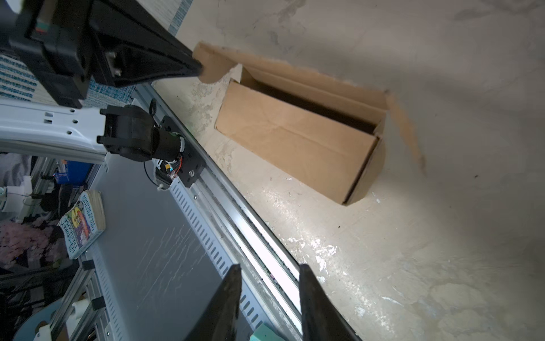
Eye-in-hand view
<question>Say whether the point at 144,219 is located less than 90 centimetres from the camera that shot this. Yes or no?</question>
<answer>Yes</answer>
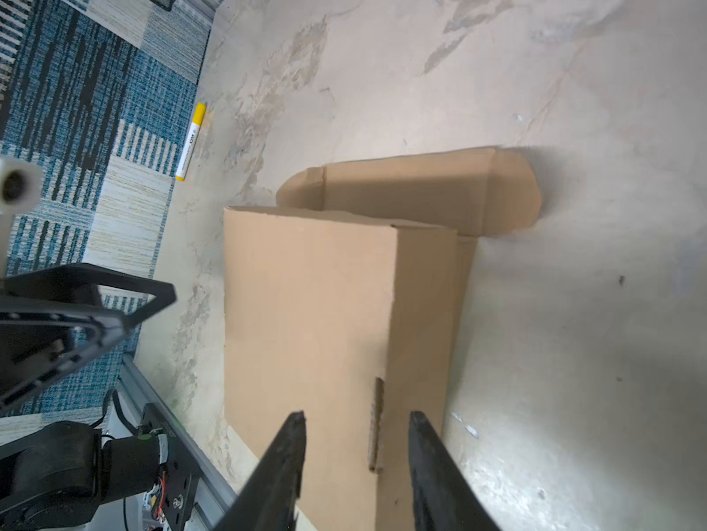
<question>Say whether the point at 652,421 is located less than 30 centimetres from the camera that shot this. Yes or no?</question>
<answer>Yes</answer>
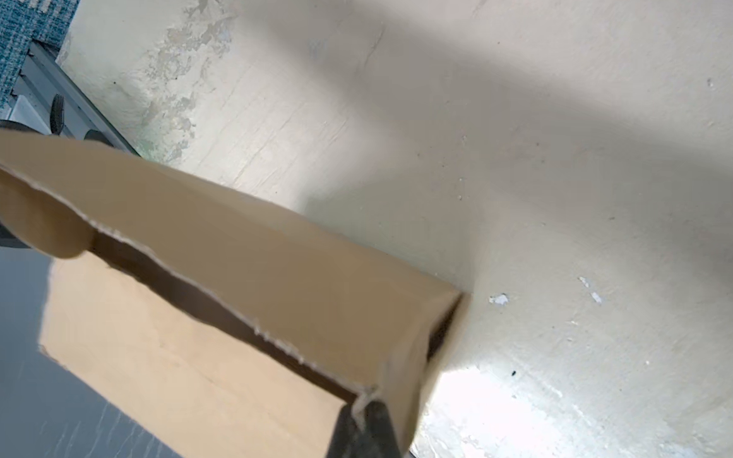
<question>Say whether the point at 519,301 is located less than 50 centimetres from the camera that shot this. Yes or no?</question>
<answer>Yes</answer>
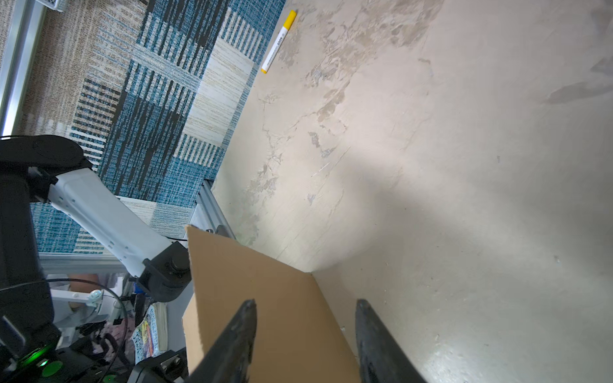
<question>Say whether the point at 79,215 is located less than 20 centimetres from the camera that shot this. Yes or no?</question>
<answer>No</answer>
